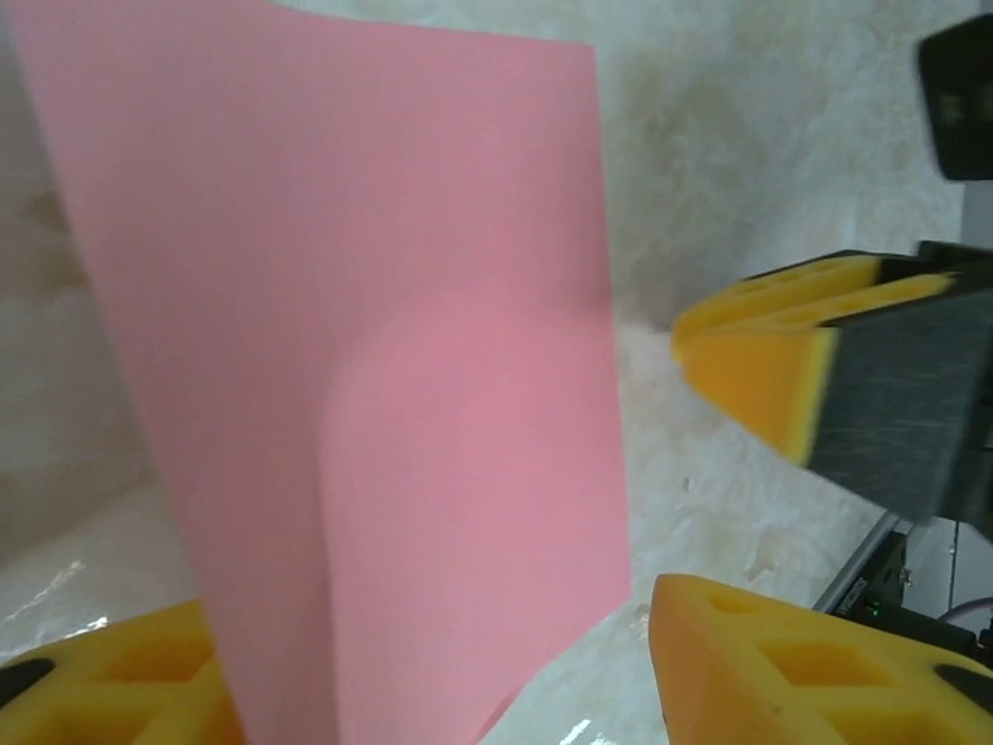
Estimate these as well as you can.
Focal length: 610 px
How far is the pink paper located at <335, 218> in front of your fingers, counting only the gripper's forward direction (cm)? Don't use digits. Seven centimetres.
In the picture from the camera on the wrist, what's the up/down difference between the pink paper located at <335, 218> and the gripper's direction line (cm)? Don't use digits. Up four centimetres.
Measure the sideways offset of the pink paper located at <335, 218> from the jaws. (in cm) Don't use digits. Left three centimetres.
